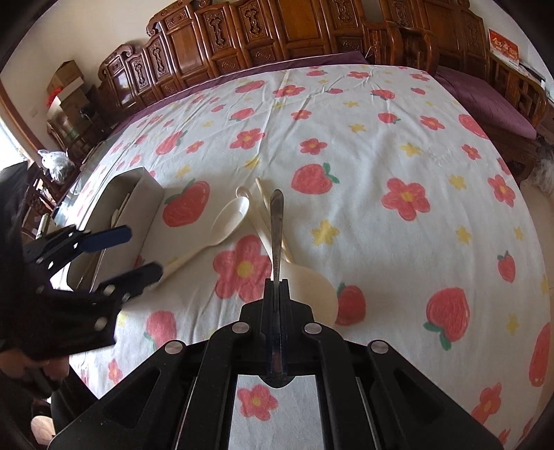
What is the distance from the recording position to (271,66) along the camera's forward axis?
0.825m

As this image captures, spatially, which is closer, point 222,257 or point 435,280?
point 435,280

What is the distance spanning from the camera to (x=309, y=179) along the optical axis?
23.5 cm

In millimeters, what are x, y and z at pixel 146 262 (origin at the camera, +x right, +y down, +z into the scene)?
(-168, 37, 240)

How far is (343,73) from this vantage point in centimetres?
38.6

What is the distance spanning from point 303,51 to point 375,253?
3.871 feet

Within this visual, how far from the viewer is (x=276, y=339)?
82 millimetres

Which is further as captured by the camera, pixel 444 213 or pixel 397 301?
pixel 444 213

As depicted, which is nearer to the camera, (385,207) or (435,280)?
(435,280)

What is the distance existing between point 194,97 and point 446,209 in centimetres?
69.5

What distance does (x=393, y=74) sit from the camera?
0.352 meters

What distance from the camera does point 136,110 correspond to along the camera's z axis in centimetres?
124.1

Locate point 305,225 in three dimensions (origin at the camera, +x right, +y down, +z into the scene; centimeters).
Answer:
(2.9, -0.8, 20.7)

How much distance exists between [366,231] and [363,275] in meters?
0.044

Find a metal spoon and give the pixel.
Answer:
(276, 228)

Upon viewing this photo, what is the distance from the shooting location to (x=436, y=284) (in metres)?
0.143

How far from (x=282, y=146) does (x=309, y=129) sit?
53 millimetres

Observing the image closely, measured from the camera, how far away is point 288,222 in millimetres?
214
